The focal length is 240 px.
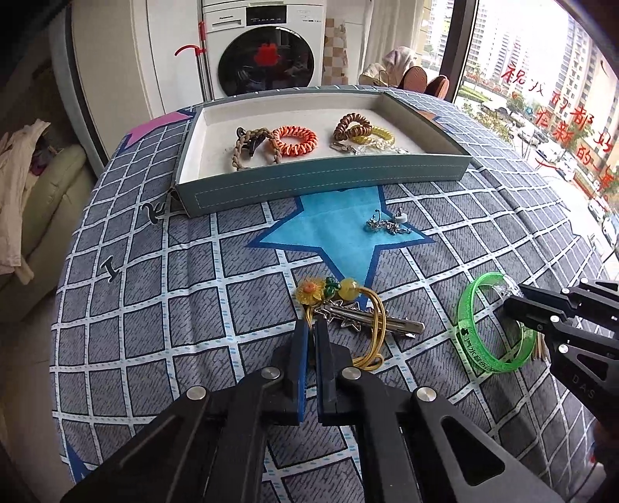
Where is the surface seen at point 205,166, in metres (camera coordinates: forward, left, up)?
(0.219, 0.112, 0.104)

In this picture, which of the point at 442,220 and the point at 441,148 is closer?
the point at 442,220

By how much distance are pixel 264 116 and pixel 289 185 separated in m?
0.194

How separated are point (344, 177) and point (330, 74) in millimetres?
1357

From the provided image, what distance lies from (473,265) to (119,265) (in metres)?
0.293

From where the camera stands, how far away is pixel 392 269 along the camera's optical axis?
15.6cm

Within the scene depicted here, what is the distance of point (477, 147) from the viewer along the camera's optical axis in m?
0.303

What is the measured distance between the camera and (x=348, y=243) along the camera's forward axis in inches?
6.58

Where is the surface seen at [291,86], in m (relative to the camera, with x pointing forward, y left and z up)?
(1.011, 0.107, 0.953)

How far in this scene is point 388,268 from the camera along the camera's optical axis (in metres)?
0.156

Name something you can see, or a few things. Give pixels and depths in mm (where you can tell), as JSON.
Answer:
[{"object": "orange coil tie", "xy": [294, 141]}, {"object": "white stud", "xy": [389, 224], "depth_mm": 176}, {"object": "silver star clip", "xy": [386, 324], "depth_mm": 130}, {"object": "washing machine", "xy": [263, 50]}, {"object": "teal tray", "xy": [320, 177], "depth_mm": 182}]

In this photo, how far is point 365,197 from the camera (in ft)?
0.647

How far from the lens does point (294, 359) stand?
89 mm

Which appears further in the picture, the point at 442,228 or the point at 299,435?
the point at 442,228

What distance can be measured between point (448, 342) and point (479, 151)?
0.347 meters

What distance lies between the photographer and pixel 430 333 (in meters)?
0.131

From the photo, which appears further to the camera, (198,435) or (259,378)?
(259,378)

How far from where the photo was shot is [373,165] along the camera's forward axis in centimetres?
18.4
